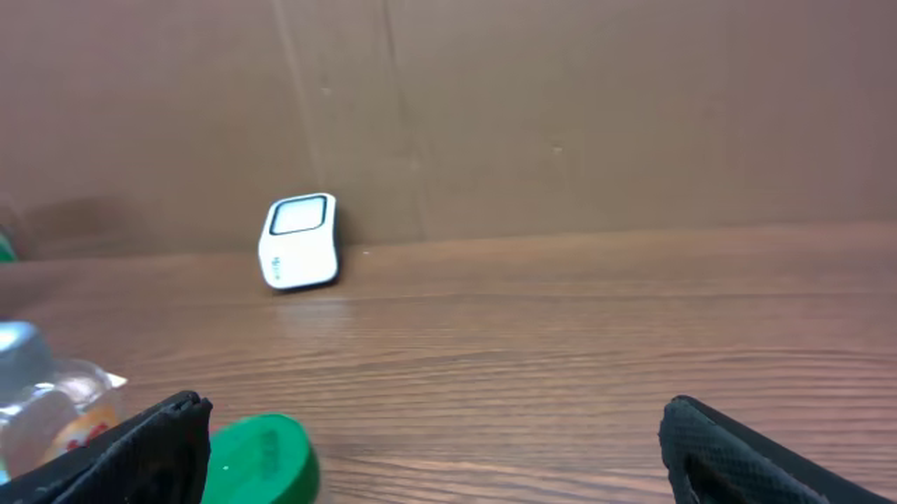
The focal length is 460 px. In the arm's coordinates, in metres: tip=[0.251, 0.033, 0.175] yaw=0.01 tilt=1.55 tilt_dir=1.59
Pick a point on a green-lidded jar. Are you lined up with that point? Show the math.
Green-lidded jar: at (259, 459)
Where the gripper would land if lowered straight down: below the image
Error right in the image ≈ -0.107 m
Error up in the image ≈ 0.085 m
Image right, in the arm's axes = (cos(yaw), sin(yaw)) = (cos(0.01), sin(0.01)) = (1.000, 0.010)
Image up, in the arm's axes = (-sin(yaw), cos(yaw)) = (-0.010, 1.000)
Move = error right · image right + error up · image up = -0.107 · (1.000, 0.010) + 0.085 · (-0.010, 1.000) = (-0.108, 0.084) m
New position = tip + move = (0.251, 0.033) + (-0.108, 0.084) = (0.143, 0.117) m
Length of the move = √((-0.108)² + 0.084²) = 0.137 m
Lined up (within 0.02 m)? 0.137 ≥ 0.02, so no
